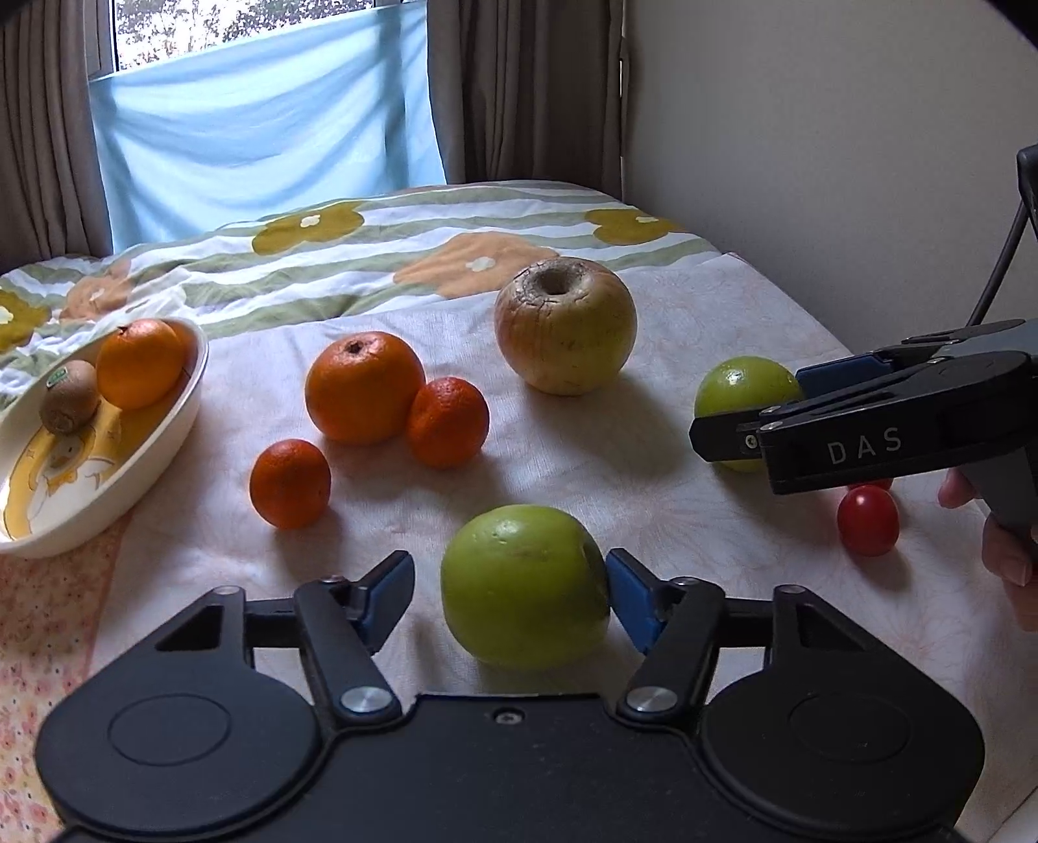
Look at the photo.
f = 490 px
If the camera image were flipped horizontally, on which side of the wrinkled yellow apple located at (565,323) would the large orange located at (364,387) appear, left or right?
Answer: right
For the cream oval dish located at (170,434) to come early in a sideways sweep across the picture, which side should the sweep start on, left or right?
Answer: left
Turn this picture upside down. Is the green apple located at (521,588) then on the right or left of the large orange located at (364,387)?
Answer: left
